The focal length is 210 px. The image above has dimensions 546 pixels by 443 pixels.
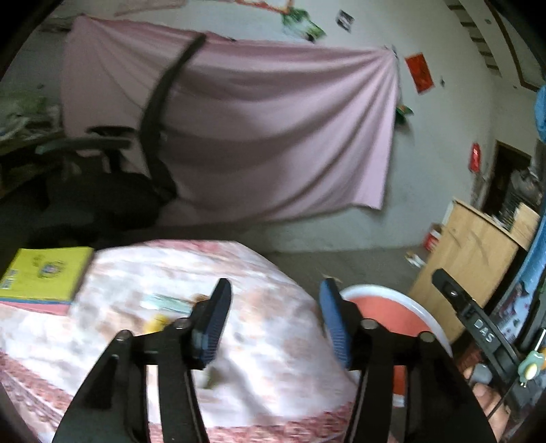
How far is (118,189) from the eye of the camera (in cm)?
55.2

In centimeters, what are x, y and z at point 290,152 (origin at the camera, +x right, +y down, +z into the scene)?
(8.2, -40.1, 102.9)

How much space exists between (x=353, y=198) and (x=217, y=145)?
0.908m

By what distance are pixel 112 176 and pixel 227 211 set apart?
600 millimetres

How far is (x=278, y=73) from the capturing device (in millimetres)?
795

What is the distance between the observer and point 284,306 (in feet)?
0.909

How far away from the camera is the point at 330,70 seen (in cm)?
85.6

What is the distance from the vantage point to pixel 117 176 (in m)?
0.668

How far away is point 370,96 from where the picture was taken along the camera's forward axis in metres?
0.965

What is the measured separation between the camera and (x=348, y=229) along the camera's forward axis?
146.7 cm

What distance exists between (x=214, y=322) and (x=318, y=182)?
1.142 meters

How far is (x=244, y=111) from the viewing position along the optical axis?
851 mm

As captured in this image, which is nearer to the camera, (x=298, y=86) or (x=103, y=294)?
(x=103, y=294)

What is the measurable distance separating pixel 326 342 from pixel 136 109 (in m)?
1.020

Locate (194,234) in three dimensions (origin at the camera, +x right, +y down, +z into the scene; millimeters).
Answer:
(-422, 23, 1058)

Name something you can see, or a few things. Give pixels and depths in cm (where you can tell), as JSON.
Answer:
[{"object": "yellow book", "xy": [44, 273]}, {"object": "pink sheet", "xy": [256, 136], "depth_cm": 91.9}, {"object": "pale wrapper", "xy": [167, 302], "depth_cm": 23.6}, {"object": "flowered tablecloth", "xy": [266, 368], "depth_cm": 18.5}]

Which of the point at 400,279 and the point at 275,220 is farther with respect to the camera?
the point at 400,279
